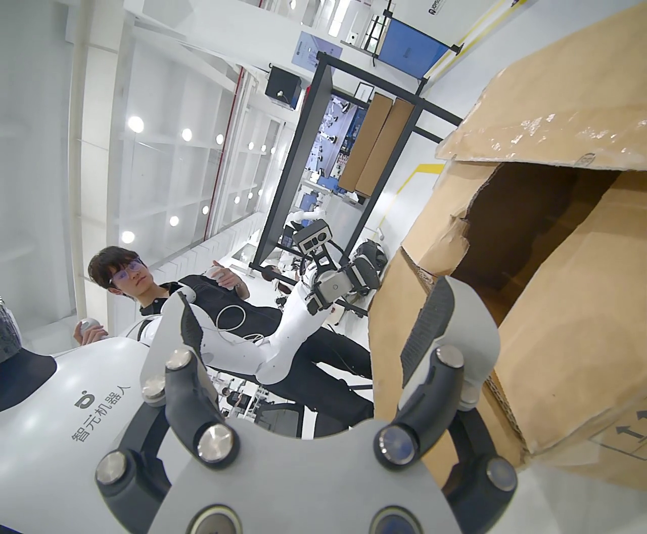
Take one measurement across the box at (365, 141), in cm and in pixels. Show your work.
Physical size ≈ 31.9 cm
Opposite edges: (345, 189), (384, 96)
Size in the image = √((384 − 345)² + (189 − 96)²) = 101 px
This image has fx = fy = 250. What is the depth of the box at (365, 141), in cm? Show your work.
Depth = focal length × physical size ÷ size in the image = 250 × 31.9 ÷ 101 = 79.0 cm
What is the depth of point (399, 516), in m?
0.046
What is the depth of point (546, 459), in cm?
10.2
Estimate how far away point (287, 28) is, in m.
3.105
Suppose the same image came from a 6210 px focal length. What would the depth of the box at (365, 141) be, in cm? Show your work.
Depth = focal length × physical size ÷ size in the image = 6210 × 31.9 ÷ 101 = 1961.4 cm
